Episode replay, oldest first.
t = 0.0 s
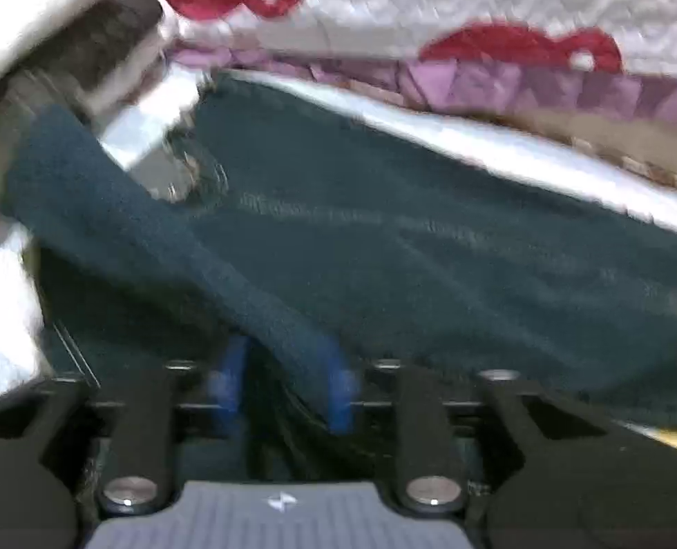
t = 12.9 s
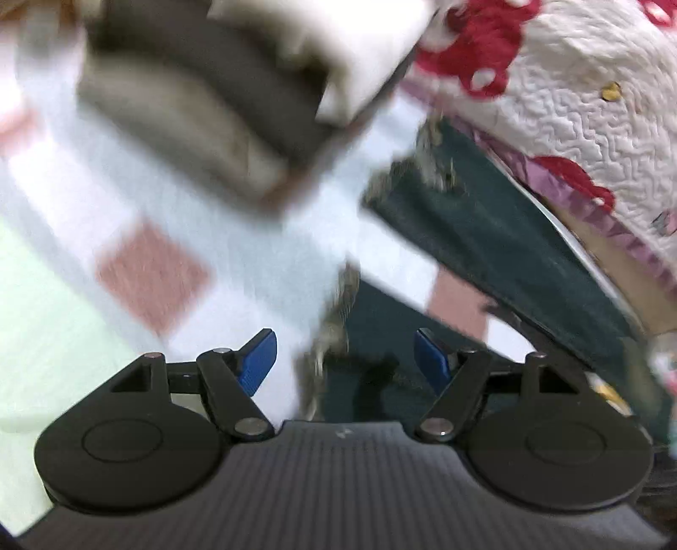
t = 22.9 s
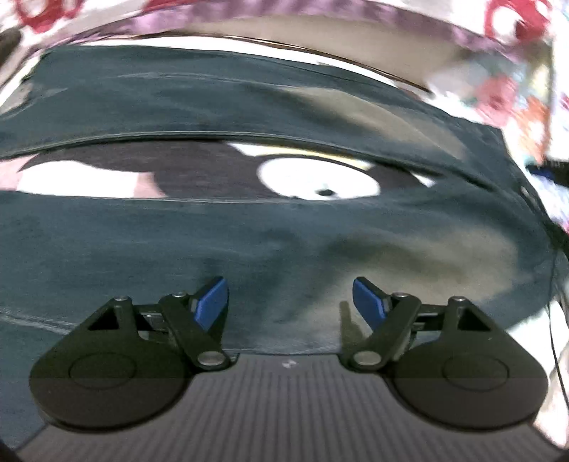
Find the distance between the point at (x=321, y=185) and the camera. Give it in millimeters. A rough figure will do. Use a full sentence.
The range from the camera to the point at (x=321, y=185) is 233mm.

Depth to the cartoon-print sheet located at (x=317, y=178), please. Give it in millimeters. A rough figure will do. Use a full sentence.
The cartoon-print sheet located at (x=317, y=178) lies at roughly 236mm from the camera.

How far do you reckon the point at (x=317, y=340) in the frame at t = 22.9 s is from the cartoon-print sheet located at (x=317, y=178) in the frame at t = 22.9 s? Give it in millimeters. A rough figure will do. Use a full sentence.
The cartoon-print sheet located at (x=317, y=178) in the frame at t = 22.9 s lies at a distance from the point at (x=317, y=340) in the frame at t = 22.9 s of about 142mm.

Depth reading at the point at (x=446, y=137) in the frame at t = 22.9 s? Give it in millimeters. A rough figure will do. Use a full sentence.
The camera is separated from the point at (x=446, y=137) in the frame at t = 22.9 s by 357mm.

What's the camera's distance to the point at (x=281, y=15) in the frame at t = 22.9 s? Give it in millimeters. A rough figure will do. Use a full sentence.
The range from the camera to the point at (x=281, y=15) in the frame at t = 22.9 s is 354mm.

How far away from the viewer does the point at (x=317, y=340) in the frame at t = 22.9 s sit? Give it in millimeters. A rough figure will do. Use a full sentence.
The z-distance from the camera to the point at (x=317, y=340) in the frame at t = 22.9 s is 144mm.

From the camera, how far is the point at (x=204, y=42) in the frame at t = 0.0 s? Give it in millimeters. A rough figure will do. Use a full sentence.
The photo places the point at (x=204, y=42) in the frame at t = 0.0 s at a depth of 492mm.

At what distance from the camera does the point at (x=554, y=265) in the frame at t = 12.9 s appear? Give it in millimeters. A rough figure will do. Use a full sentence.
From the lens, the point at (x=554, y=265) in the frame at t = 12.9 s is about 353mm away.

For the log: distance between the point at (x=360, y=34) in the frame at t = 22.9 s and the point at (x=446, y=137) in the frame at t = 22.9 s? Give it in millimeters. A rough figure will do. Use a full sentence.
The actual distance between the point at (x=360, y=34) in the frame at t = 22.9 s and the point at (x=446, y=137) in the frame at t = 22.9 s is close to 245mm.

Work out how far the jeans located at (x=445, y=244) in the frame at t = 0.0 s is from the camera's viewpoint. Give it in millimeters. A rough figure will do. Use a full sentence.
The z-distance from the camera to the jeans located at (x=445, y=244) in the frame at t = 0.0 s is 318mm.

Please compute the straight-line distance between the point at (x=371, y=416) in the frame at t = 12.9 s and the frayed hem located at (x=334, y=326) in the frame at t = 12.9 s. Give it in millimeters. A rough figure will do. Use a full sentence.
The direct distance between the point at (x=371, y=416) in the frame at t = 12.9 s and the frayed hem located at (x=334, y=326) in the frame at t = 12.9 s works out to 61mm.

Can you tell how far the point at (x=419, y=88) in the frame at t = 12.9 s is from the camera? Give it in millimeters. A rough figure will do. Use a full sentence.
The camera is separated from the point at (x=419, y=88) in the frame at t = 12.9 s by 449mm.

